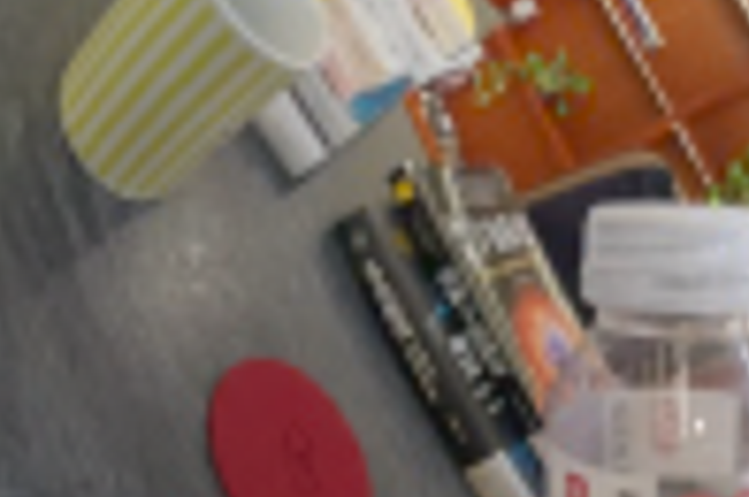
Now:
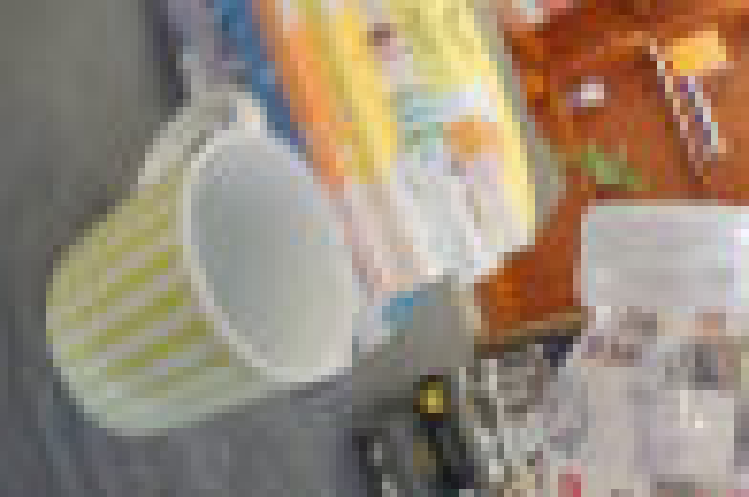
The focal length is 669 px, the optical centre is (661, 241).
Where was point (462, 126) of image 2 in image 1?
out of view
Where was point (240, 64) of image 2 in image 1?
out of view
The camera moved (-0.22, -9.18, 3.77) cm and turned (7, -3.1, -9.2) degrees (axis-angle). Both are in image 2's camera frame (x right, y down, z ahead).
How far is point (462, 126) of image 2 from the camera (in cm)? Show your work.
In image 1: out of view, so can't triangulate
Estimated depth ≈ 35.6 cm
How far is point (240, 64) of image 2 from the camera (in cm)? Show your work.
In image 1: out of view, so can't triangulate
Estimated depth ≈ 27.2 cm
